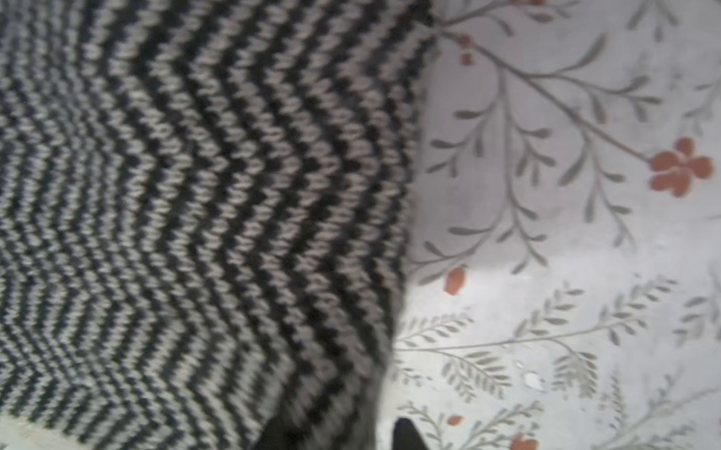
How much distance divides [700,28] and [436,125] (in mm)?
81

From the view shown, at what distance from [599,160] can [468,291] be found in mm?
61

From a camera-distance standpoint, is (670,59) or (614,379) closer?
(670,59)

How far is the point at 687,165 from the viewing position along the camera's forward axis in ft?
0.402

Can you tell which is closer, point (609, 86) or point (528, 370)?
point (609, 86)

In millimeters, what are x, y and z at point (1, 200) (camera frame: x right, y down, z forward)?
(-122, -8, 109)

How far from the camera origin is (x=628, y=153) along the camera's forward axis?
122 millimetres

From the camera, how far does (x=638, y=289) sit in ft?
0.434

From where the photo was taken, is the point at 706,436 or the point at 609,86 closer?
the point at 609,86

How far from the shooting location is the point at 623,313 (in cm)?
13.5

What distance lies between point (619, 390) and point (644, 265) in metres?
0.050

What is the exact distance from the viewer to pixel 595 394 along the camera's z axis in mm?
142

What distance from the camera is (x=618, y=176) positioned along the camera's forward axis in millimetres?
124

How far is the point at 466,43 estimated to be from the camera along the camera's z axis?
116 millimetres

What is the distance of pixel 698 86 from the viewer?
0.117 m

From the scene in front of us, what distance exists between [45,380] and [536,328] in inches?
7.94

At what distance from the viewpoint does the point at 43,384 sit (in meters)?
0.131

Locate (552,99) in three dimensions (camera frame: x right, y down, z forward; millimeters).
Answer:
(63, -38, 119)

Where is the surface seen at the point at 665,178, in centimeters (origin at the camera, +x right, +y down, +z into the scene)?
(10.3, -1.4, 12.4)

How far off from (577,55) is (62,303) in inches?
7.68

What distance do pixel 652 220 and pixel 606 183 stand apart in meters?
0.021
